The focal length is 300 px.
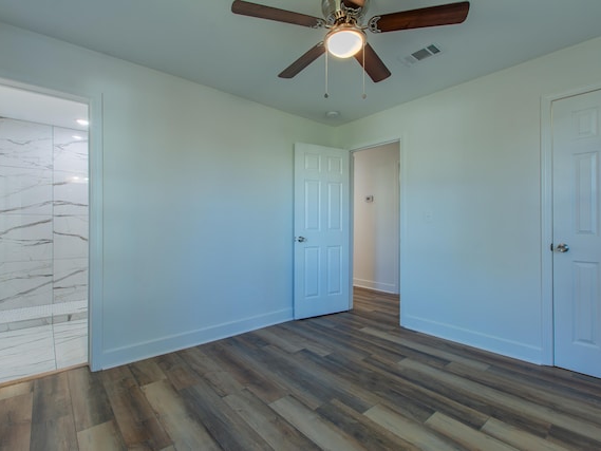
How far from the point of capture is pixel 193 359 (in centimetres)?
262

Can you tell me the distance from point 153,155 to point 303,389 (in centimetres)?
233

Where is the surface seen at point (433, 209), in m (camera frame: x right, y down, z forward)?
(1.42, -0.17, 3.19)

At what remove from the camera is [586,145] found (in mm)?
2332

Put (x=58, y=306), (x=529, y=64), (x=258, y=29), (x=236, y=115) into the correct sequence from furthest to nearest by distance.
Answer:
(x=58, y=306)
(x=236, y=115)
(x=529, y=64)
(x=258, y=29)

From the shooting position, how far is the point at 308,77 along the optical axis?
2804mm

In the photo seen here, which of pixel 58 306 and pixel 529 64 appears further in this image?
pixel 58 306

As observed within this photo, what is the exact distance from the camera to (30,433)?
1696mm

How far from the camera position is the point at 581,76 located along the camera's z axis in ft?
7.65

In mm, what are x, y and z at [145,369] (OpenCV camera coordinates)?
(-1275, 1179, 2447)

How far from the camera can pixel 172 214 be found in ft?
9.21

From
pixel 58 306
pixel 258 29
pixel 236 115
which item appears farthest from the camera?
pixel 58 306

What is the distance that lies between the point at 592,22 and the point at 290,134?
2740mm

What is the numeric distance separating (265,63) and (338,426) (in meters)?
2.75

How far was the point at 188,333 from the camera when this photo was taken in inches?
114

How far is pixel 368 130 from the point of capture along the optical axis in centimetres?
381

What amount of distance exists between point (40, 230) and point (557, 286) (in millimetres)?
5764

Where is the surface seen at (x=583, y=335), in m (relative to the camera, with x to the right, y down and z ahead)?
(2.22, 0.86, 2.34)

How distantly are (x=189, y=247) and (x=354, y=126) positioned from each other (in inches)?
103

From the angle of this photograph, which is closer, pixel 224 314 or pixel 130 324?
pixel 130 324

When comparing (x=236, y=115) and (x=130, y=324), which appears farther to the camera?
(x=236, y=115)

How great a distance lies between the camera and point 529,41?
7.44ft

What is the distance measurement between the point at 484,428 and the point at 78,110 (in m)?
4.76
